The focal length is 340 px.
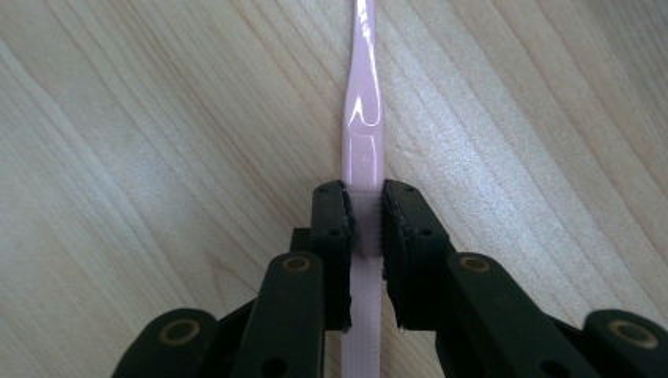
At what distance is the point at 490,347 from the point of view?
0.170 feet

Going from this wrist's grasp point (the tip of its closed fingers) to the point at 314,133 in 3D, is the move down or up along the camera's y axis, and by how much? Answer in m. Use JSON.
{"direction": "up", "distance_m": 0.024}

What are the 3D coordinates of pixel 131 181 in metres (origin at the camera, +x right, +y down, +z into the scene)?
(-0.068, -0.002, 0.114)

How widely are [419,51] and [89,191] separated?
0.12 m

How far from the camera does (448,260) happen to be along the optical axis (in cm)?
7.2

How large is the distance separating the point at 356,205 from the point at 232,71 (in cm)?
6.0

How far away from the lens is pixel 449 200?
0.11m

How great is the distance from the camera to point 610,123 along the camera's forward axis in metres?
0.11

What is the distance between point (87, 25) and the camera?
11.0 cm

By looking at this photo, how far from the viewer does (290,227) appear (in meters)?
0.11

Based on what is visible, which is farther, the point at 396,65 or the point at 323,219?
the point at 396,65

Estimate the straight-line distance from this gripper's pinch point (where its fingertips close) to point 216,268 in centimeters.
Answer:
5.3

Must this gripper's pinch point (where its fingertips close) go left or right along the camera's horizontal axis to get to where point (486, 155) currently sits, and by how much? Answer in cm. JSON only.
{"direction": "right", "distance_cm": 4.0}

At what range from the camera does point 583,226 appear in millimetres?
111

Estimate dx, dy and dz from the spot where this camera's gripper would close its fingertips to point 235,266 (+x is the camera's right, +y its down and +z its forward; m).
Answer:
(-0.042, 0.020, 0.004)

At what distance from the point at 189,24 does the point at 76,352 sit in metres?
0.12

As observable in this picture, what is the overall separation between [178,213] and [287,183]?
0.126 ft

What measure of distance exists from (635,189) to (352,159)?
94 millimetres

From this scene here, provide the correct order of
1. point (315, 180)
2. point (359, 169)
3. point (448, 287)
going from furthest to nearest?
point (315, 180) → point (359, 169) → point (448, 287)

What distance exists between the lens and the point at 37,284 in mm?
119

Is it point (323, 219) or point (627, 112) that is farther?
point (627, 112)

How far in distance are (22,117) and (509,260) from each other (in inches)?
6.65

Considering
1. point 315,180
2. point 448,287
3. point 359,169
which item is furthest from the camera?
point 315,180

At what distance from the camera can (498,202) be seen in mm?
111

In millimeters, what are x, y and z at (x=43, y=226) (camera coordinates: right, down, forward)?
(-100, 13, 117)

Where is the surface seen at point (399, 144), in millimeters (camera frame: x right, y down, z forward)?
(21, -14, 109)
